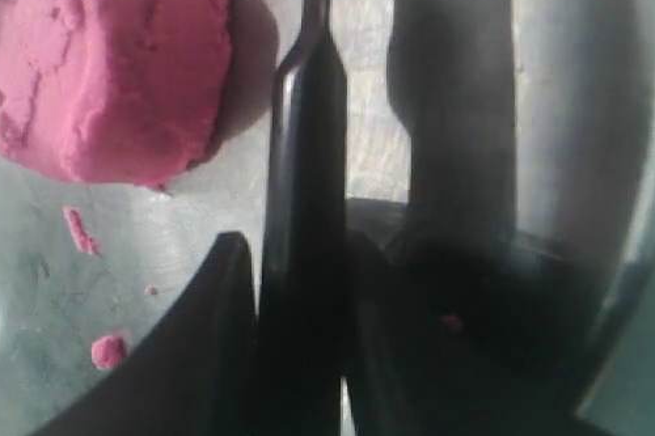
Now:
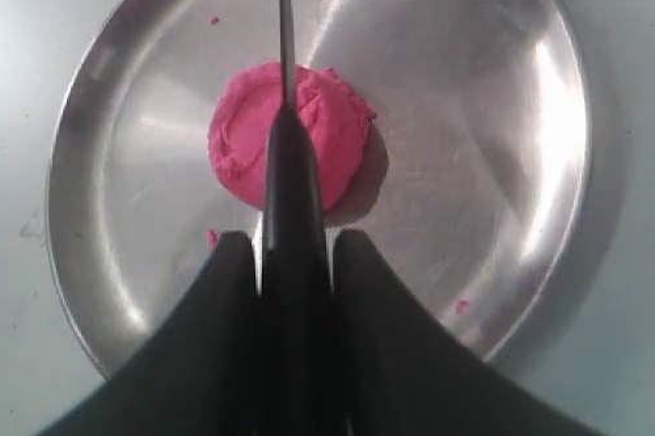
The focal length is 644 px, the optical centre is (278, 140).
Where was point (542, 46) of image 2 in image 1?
out of view
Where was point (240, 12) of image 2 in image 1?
out of view
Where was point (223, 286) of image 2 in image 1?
on the gripper
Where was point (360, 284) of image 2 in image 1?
on the gripper
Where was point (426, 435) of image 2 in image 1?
on the gripper
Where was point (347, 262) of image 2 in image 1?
on the gripper
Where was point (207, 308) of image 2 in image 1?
on the gripper
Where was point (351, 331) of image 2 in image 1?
on the gripper
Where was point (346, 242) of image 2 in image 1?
on the gripper
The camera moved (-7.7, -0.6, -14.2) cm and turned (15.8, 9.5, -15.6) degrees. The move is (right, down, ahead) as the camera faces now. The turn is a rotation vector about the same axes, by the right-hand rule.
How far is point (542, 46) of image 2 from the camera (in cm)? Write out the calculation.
Match in image 1: out of view, so can't triangulate
Depth by eye ≈ 26.6 cm
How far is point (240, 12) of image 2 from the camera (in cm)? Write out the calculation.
Match in image 1: out of view, so can't triangulate
Depth by eye ≈ 34.8 cm
